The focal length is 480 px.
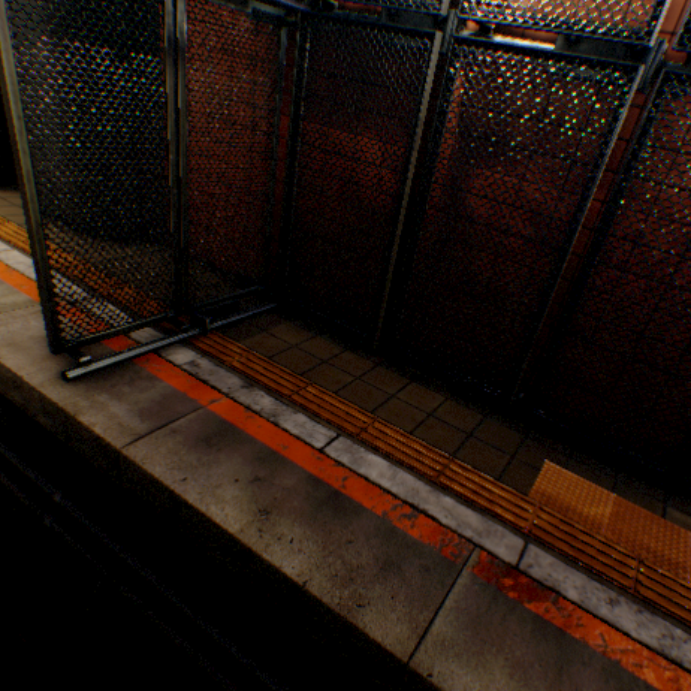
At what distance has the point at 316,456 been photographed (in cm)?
310

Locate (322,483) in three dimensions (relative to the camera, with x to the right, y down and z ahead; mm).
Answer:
(-136, 856, 2893)

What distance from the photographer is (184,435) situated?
3105 millimetres

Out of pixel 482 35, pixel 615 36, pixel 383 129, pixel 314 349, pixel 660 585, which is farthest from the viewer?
pixel 314 349

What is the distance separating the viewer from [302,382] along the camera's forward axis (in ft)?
12.5

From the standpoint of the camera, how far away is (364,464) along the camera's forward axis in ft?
10.1

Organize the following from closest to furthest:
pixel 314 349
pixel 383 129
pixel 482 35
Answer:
pixel 482 35, pixel 383 129, pixel 314 349

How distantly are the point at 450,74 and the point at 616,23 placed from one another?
1.00m

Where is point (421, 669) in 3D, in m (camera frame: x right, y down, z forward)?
(0.33, 1.42, 1.98)

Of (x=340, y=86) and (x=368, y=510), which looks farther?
(x=340, y=86)

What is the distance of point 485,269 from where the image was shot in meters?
3.77

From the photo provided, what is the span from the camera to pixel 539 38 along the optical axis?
3.12 meters

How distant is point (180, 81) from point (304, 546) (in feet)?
10.3

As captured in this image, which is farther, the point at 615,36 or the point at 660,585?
the point at 615,36

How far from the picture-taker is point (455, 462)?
10.5 ft

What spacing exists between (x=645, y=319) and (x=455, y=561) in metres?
1.95

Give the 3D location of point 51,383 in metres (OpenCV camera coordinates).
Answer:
(-1.98, 0.28, 3.39)

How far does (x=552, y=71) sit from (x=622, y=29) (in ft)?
1.28

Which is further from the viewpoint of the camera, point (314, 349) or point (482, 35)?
point (314, 349)

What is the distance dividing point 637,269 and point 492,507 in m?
1.88

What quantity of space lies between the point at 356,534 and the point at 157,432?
4.69ft

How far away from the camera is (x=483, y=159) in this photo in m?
3.27

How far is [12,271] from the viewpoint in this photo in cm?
480
